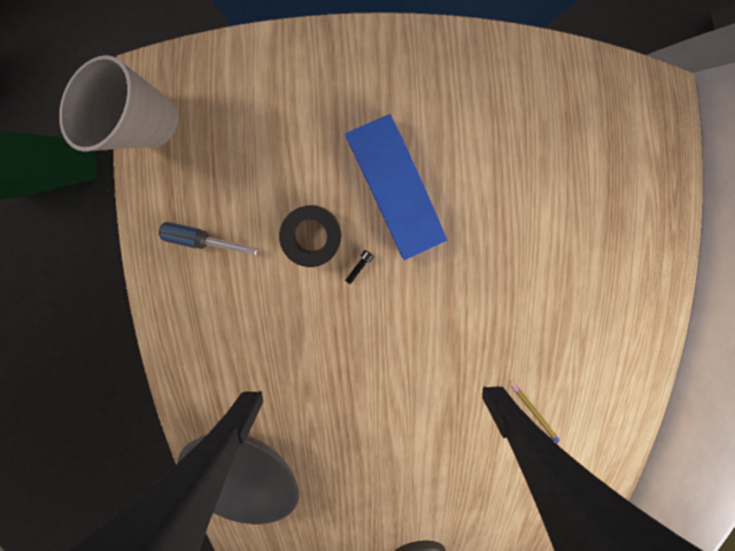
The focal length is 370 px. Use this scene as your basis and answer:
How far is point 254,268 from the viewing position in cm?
36.0

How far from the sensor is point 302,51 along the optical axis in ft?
1.029

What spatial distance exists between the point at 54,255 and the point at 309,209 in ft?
5.400

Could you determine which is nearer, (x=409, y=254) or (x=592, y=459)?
(x=409, y=254)

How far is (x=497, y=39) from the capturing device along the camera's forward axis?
31.5 centimetres

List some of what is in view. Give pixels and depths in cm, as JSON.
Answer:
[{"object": "bowl", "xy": [255, 484], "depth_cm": 41.8}, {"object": "screwdriver", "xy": [198, 238], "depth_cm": 33.2}, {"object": "pencil", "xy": [534, 412], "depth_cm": 40.5}, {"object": "cup", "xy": [105, 106], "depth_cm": 26.2}, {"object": "bolt", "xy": [360, 265], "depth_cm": 35.4}, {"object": "block", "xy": [396, 186], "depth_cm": 32.5}]

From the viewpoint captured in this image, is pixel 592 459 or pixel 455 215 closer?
pixel 455 215

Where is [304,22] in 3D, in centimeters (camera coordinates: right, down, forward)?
(-6.3, -25.4, 30.6)

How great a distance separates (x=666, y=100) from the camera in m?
0.329

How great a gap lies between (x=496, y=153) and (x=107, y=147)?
36.0 centimetres

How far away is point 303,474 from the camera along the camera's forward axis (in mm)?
421

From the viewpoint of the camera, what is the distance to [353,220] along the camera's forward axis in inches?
13.92

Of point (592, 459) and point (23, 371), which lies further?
point (23, 371)

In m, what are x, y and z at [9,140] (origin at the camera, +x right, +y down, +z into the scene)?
(-1.094, -0.413, 0.690)

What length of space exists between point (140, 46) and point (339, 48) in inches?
53.50

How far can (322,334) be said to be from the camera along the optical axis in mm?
378

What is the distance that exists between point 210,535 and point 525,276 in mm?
598

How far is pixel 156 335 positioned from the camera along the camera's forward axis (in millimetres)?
373
